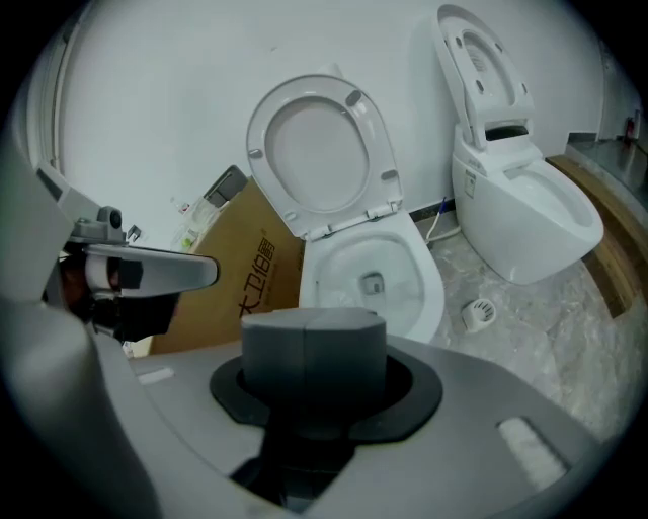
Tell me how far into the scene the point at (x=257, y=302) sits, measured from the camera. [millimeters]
484 mm
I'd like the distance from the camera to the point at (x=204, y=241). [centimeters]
36.2 cm
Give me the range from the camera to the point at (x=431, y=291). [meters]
0.263 m
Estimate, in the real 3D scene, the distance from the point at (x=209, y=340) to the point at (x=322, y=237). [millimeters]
446 mm
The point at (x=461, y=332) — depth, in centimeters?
43.9 cm
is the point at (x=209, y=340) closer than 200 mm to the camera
nope
